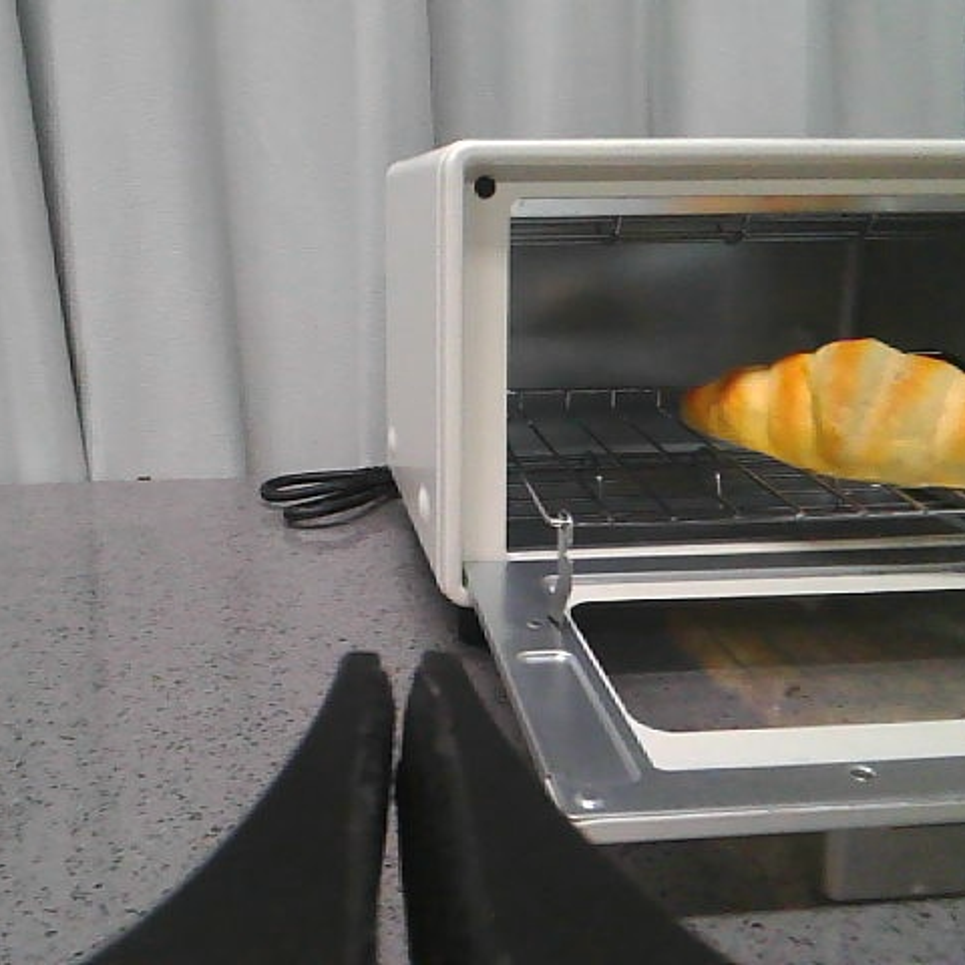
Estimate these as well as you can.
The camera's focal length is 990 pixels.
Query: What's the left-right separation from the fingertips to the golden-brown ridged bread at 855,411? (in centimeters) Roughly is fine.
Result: 17 centimeters right or so.
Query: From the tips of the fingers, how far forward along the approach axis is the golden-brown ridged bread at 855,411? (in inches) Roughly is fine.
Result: About 10 inches.
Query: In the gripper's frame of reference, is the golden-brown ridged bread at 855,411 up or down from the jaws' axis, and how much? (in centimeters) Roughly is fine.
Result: It's 5 centimeters down in the gripper's frame.
